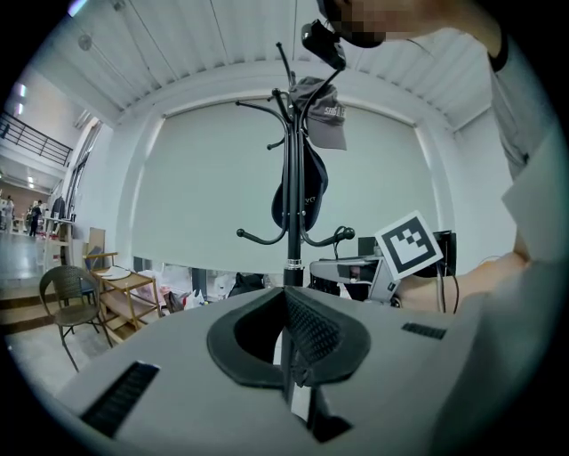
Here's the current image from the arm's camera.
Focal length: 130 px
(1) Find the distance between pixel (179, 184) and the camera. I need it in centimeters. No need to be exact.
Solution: Approx. 105 cm
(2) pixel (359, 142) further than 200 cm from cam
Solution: No
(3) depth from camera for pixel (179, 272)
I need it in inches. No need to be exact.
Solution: Approx. 46 in
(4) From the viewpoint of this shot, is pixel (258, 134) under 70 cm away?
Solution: No
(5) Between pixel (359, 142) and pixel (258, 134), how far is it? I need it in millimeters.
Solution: Approx. 1011 mm
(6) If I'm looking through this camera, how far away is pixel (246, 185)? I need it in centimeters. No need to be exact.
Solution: Approx. 106 cm
